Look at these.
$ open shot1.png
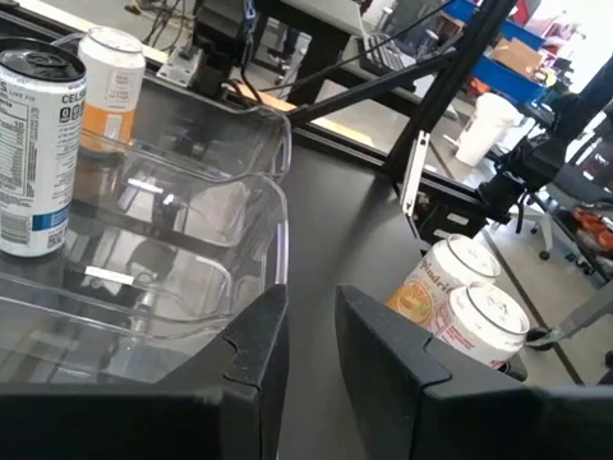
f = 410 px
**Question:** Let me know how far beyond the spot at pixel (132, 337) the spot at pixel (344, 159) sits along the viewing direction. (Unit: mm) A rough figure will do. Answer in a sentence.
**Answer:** The spot at pixel (344, 159) is 457mm farther back.

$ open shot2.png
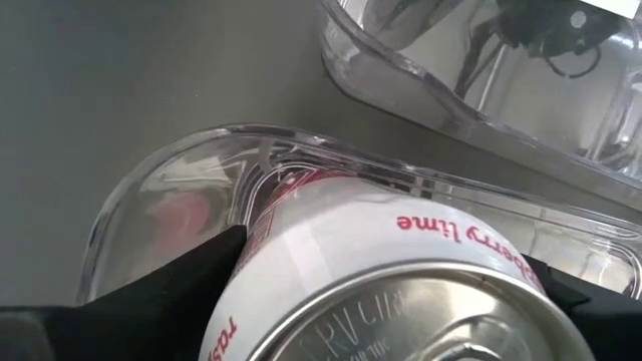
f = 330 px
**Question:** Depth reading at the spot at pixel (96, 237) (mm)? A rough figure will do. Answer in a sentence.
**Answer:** It's about 149mm away.

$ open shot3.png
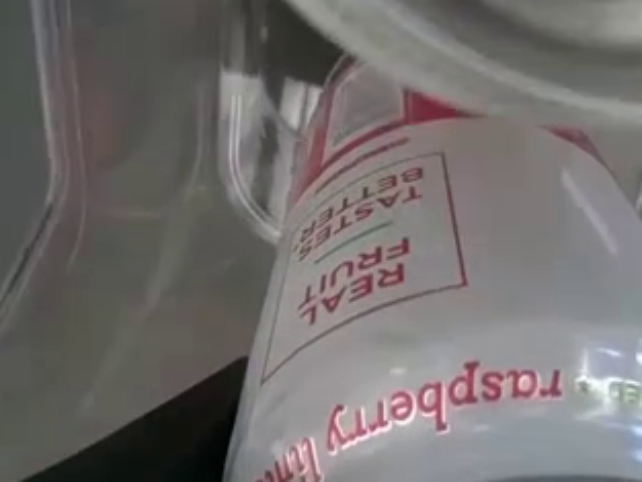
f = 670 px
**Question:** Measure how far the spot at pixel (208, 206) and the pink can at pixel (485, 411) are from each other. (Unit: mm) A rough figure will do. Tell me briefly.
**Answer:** Roughly 137mm in a straight line.

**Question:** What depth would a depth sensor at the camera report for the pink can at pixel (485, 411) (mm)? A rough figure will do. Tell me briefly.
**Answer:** Estimated at 63mm.

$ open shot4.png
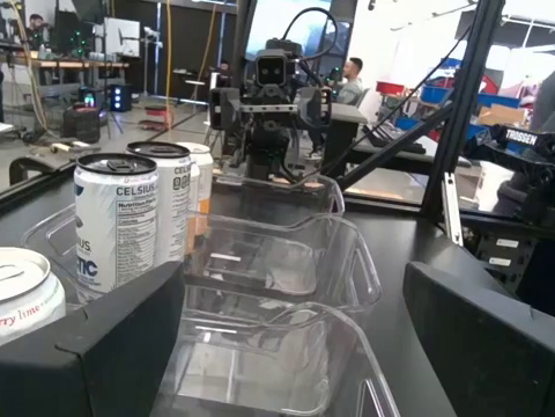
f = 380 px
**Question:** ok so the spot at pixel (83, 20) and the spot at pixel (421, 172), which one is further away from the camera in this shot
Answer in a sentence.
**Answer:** I'd go with the spot at pixel (83, 20).

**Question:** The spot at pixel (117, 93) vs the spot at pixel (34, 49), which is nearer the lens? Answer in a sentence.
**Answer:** The spot at pixel (34, 49) is the nearer one.

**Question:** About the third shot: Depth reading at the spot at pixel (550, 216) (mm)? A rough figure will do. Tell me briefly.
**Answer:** Maybe 79mm.

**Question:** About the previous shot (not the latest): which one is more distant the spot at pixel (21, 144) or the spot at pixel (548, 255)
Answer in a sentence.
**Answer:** That's the spot at pixel (21, 144).

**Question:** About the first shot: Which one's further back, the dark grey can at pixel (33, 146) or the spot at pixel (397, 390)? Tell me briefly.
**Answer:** The dark grey can at pixel (33, 146), I'd say.

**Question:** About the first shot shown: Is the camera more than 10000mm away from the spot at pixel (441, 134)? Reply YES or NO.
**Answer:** NO

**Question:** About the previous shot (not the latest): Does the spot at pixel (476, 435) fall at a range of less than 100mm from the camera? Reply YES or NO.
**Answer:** YES

